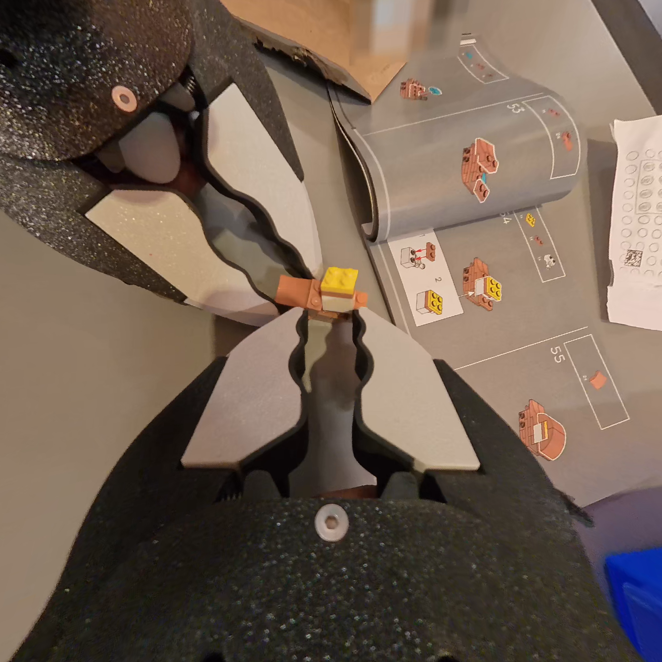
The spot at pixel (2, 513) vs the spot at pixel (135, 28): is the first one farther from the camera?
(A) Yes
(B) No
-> A
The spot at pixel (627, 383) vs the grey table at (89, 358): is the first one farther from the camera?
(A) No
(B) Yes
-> B
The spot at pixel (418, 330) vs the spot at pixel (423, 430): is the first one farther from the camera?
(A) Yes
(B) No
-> A
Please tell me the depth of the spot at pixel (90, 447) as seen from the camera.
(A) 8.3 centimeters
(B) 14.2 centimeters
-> B
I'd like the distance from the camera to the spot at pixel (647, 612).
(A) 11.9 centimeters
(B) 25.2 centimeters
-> A
